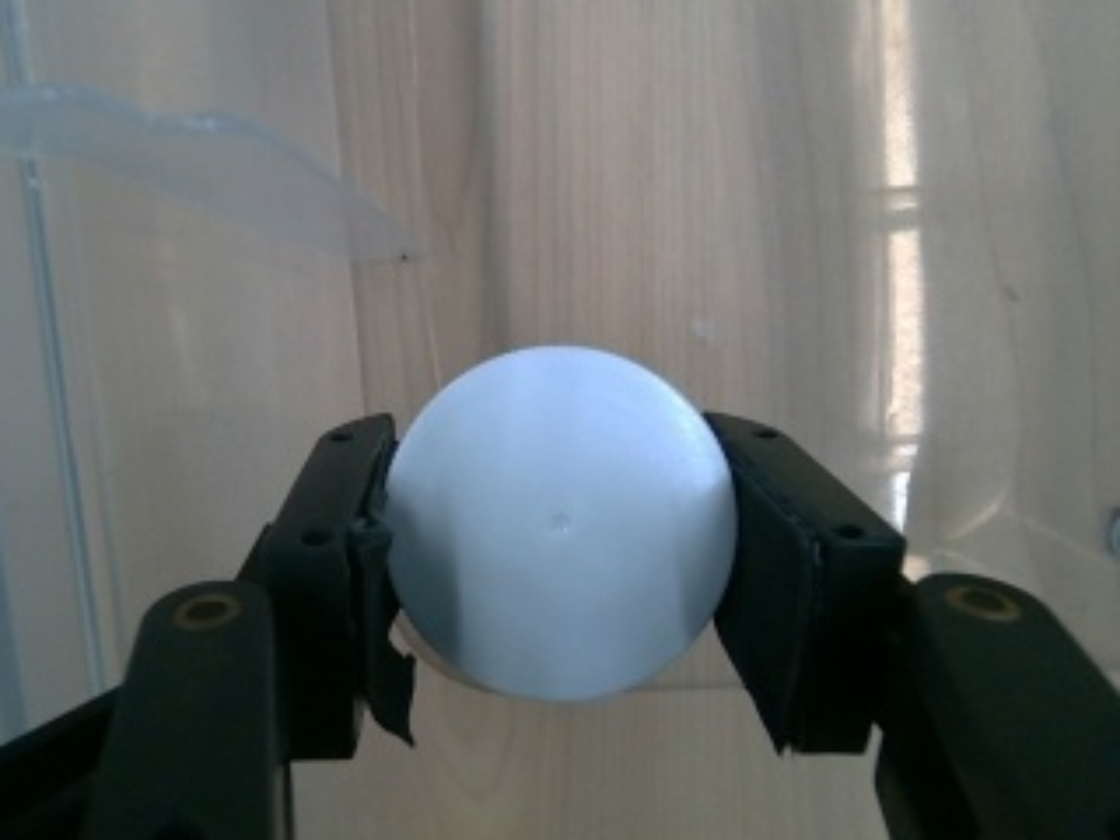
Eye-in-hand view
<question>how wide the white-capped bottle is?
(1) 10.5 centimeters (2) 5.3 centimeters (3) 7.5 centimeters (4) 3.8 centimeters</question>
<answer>4</answer>
